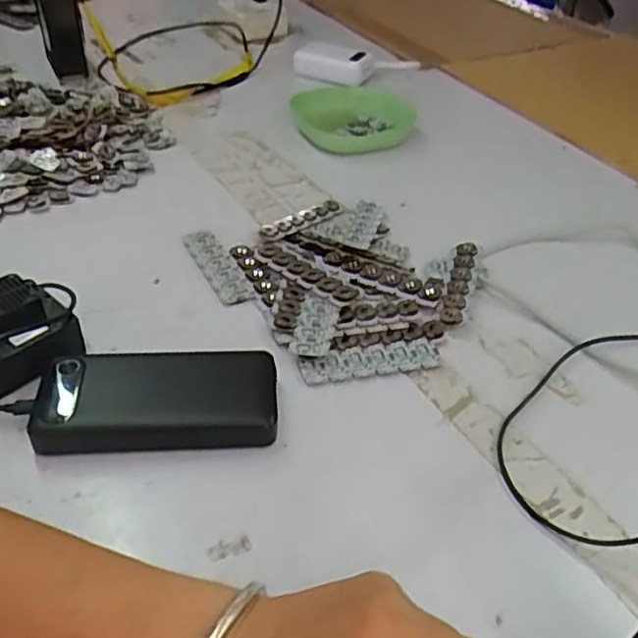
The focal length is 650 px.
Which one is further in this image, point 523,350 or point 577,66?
point 577,66

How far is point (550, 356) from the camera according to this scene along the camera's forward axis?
0.521m

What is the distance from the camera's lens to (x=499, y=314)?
555 millimetres

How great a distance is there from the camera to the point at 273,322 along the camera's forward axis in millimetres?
520

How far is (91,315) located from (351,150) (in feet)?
1.297

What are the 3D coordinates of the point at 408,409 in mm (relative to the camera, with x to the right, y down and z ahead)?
(64, 65, 465)

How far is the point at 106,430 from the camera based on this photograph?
1.345 ft

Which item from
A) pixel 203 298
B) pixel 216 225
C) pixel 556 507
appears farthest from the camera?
pixel 216 225

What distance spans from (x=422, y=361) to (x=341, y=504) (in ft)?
0.486

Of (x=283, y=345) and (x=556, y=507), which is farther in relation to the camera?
(x=283, y=345)

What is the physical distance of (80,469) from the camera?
415 mm

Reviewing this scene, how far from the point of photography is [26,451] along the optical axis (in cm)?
42.0

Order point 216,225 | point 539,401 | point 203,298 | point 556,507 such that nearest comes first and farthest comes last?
point 556,507 < point 539,401 < point 203,298 < point 216,225

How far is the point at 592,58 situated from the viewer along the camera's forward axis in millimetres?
1147

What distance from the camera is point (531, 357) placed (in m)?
0.521

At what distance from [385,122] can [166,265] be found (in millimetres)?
394

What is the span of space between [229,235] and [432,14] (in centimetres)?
118.2

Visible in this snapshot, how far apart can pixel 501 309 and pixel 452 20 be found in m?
1.212

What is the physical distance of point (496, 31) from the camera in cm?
155.2

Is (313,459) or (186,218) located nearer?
(313,459)

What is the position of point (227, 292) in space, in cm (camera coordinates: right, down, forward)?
(-7.8, -2.2, 55.3)

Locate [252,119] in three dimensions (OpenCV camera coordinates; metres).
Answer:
(-0.083, -0.251, 0.820)

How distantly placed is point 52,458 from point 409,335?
0.275 m
